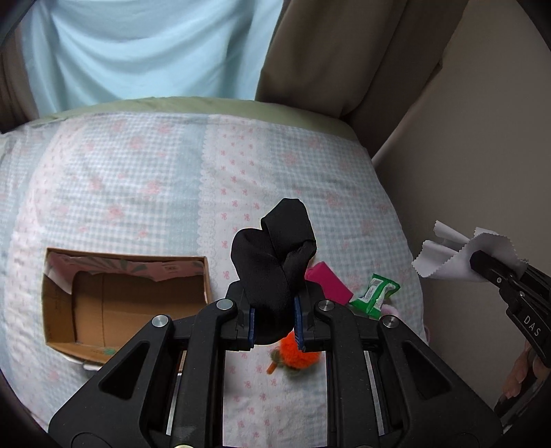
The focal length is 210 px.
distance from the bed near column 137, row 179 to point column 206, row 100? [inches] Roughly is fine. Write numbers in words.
fifteen inches
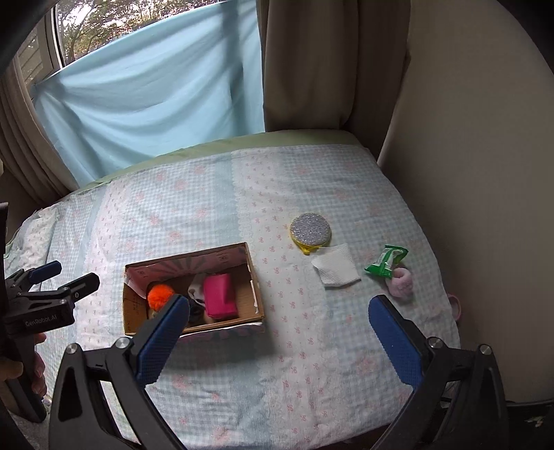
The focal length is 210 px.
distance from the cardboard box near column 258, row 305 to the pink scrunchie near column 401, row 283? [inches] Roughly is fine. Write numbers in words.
thirteen inches
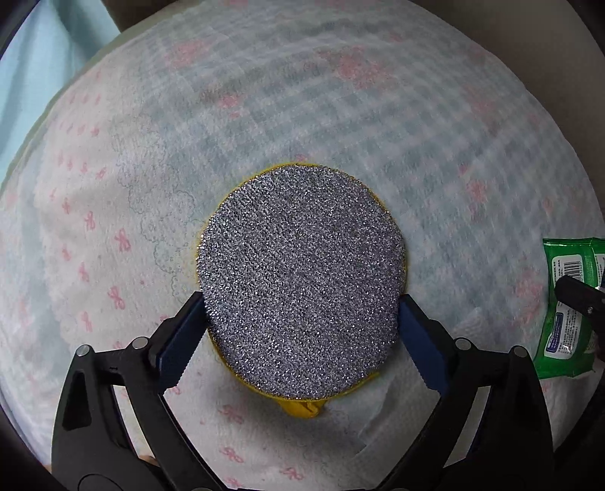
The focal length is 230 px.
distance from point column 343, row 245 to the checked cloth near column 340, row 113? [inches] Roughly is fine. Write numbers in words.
three inches
